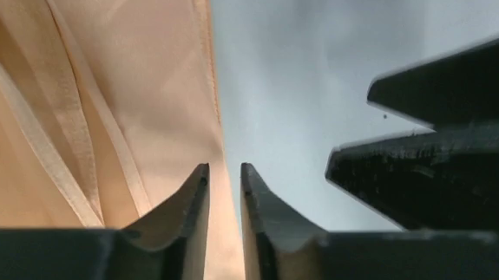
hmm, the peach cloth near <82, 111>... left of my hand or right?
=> left
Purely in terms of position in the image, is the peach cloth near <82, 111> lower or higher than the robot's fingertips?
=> higher
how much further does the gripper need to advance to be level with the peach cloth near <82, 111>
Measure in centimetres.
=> 4.0
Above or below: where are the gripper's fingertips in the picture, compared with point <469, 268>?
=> above
